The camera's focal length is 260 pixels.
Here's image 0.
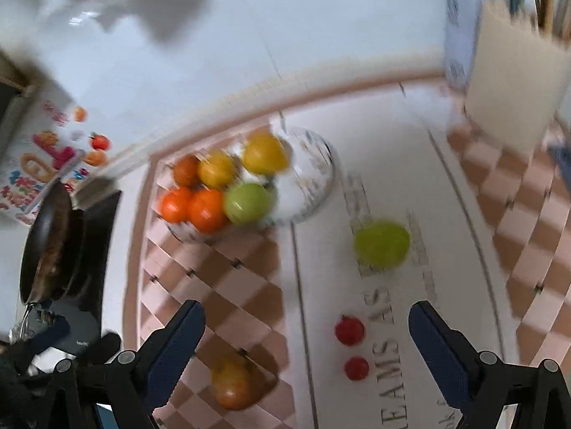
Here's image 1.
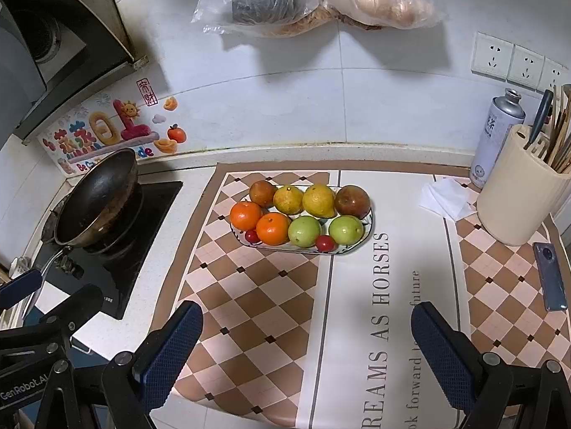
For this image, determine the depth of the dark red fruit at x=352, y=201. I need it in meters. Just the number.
0.444
